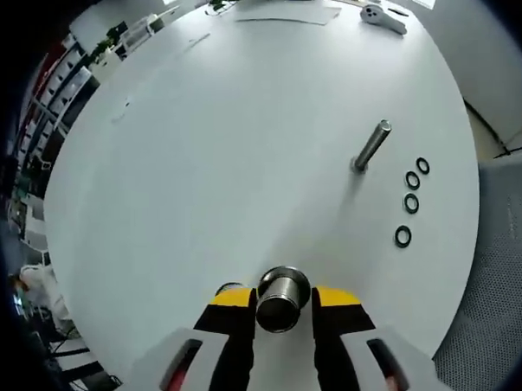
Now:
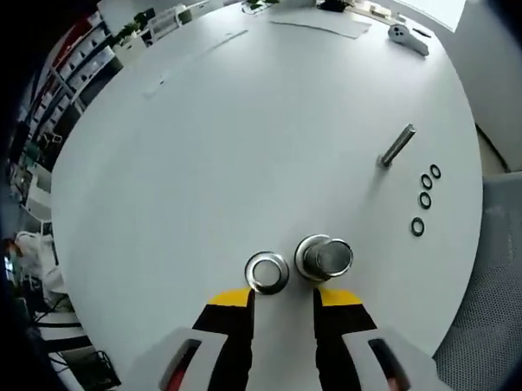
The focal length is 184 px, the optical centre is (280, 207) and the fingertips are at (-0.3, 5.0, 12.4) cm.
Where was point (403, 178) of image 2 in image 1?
[386, 177]
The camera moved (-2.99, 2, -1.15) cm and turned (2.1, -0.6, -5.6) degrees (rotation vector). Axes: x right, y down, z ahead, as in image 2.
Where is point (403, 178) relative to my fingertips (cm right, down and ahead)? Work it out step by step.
In image 1: (386, 177)
Lens distortion: too large to triangulate
Estimated depth ~ 16.2 cm
Right of the camera ~ 13.1 cm
Down from the camera ~ -3.0 cm
Offset = (right, down, depth) - fingertips = (13.1, -3.0, 16.2) - (-0.3, 5.0, 12.4) = (13.4, -8.0, 3.8) cm
Would the fingertips close on that exact spot? no
